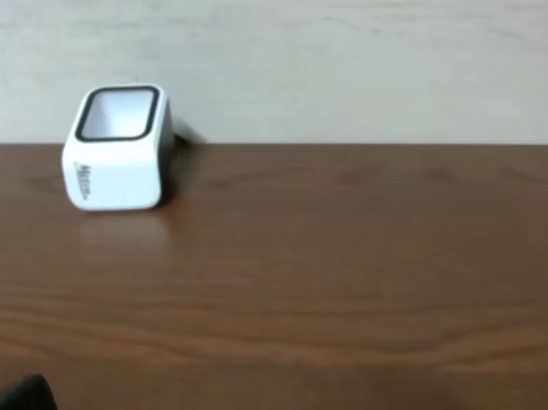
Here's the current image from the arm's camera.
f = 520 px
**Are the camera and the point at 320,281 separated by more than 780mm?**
Nope.

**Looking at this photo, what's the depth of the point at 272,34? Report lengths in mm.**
560

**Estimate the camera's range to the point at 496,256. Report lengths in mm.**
404

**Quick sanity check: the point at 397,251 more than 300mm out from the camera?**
Yep.

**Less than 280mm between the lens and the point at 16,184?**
Nope.

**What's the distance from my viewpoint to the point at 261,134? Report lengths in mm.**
619

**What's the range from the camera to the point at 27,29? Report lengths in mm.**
594

